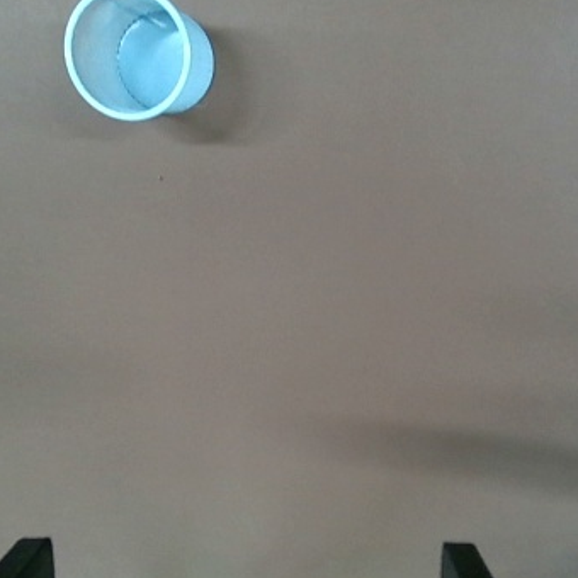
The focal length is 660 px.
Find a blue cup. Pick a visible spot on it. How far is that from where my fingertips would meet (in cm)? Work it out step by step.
Where the fingertips would meet: pixel (255, 556), depth ≈ 16.4 cm
Blue cup: pixel (136, 55), depth ≈ 54.3 cm
Forward = object depth - fingertip depth = 54.3 - 16.4 = 37.9 cm
Right of the fingertips ≈ -12.3 cm
Down from the fingertips ≈ -27.7 cm
Total distance = √(forward² + right² + down²) = √(37.9² + (-12.3)² + (-27.7)²) = 48.5 cm
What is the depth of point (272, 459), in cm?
64.8
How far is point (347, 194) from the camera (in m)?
0.568
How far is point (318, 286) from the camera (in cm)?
59.4
